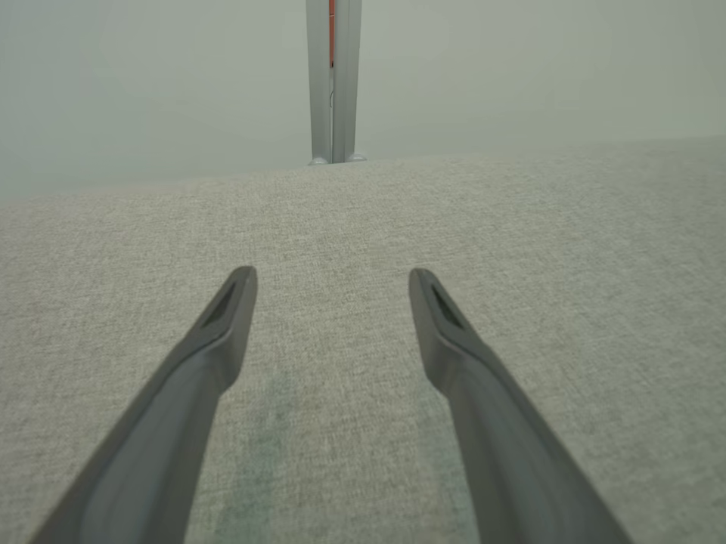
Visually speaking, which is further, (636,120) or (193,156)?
(636,120)

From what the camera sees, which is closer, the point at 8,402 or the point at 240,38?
the point at 8,402

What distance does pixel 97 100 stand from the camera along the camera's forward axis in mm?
450

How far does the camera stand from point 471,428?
0.07m

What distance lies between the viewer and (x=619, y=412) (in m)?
0.13

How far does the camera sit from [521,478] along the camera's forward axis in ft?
0.19

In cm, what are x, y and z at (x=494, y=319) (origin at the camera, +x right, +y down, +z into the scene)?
(5.3, 1.9, 15.6)

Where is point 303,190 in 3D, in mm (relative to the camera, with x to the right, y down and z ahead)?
(-40, -56, 247)

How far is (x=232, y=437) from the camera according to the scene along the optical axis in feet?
0.37

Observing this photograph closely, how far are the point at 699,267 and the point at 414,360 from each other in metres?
0.16

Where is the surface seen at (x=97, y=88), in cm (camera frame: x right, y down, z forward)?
(-35.5, -24.7, 44.2)

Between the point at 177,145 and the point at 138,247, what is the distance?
414 mm

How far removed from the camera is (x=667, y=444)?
121 millimetres

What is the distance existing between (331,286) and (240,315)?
0.266 feet

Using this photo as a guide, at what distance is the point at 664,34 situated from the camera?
66.7 cm

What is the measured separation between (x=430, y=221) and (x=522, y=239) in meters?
0.05

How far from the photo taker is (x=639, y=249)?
7.86 inches

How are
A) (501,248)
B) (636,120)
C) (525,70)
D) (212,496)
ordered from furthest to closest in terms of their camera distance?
(636,120), (525,70), (501,248), (212,496)

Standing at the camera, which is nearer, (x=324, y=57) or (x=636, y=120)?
(x=324, y=57)

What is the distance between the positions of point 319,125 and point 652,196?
1.485 ft

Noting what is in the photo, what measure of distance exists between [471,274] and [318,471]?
110 millimetres

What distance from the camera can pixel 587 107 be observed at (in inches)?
28.08

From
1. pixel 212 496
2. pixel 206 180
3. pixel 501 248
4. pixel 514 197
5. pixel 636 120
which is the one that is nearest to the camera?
pixel 212 496
